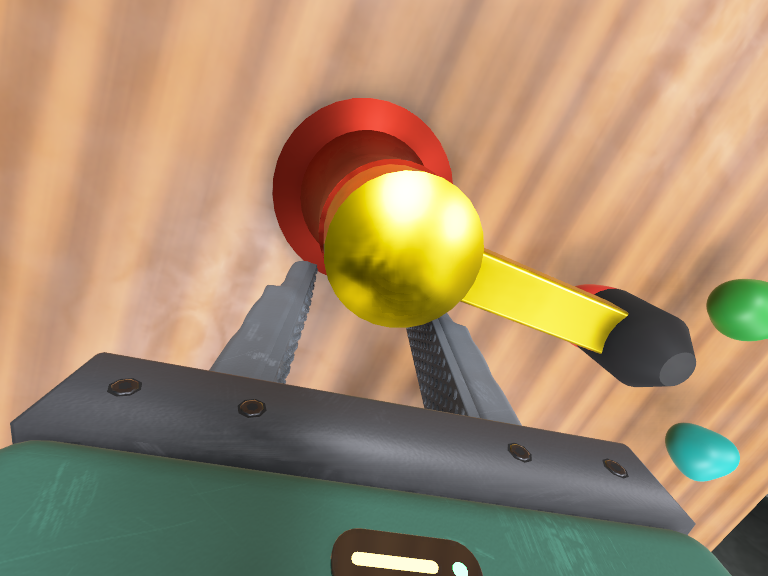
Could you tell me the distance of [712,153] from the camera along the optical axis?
29.0cm

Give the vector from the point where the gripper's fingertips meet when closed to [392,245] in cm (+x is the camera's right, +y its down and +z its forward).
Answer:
(1.3, -1.8, -6.6)

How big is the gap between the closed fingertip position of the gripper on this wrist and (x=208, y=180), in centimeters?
14.0

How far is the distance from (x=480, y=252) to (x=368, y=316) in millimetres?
46

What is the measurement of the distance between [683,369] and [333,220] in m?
0.15

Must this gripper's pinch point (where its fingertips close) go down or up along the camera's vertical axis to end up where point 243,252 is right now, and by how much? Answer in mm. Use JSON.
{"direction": "up", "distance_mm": 30}

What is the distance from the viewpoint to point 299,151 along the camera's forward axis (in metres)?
0.23

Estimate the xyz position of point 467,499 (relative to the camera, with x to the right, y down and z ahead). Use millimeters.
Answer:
(14, 34, 61)

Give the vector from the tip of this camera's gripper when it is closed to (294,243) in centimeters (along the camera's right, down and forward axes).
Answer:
(-5.0, -3.4, 6.4)

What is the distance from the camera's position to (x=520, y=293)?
14.9 cm

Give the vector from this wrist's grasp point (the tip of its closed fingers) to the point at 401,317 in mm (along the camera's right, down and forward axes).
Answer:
(16, 6, -52)

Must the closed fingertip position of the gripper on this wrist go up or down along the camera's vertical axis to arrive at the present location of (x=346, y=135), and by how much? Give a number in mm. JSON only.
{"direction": "up", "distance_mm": 94}

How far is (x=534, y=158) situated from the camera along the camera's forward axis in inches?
10.63

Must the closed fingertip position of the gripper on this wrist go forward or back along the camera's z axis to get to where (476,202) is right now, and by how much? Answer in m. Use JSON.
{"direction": "forward", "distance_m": 0.090}

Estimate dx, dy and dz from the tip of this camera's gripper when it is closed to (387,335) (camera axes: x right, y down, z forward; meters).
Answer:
(0.013, 0.034, 0.120)

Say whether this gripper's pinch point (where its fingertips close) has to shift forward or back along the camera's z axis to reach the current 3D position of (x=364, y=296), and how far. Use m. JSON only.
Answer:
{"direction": "back", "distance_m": 0.059}

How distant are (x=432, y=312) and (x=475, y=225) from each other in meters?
0.03

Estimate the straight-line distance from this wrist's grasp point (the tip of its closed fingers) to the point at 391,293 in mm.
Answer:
62

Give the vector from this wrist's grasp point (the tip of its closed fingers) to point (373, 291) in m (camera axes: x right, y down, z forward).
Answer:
(0.007, -0.004, -0.061)

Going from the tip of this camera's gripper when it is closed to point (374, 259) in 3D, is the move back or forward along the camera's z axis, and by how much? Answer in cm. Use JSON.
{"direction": "back", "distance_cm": 6.6}
